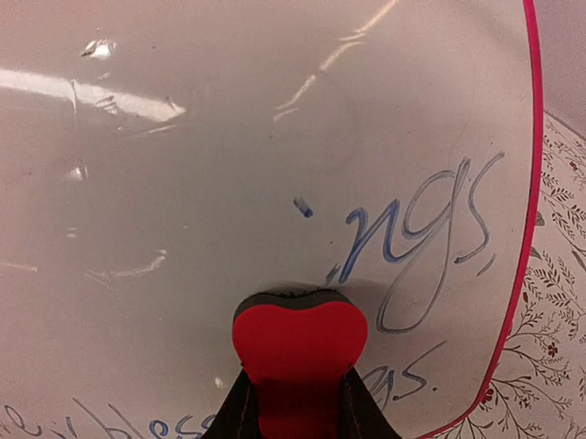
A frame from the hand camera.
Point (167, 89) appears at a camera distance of 72 millimeters.
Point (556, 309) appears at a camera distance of 221 millimeters.
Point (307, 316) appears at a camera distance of 80 millimeters.
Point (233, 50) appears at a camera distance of 71 millimeters.
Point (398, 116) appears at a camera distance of 84 millimeters.
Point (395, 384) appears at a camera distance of 126 millimeters.
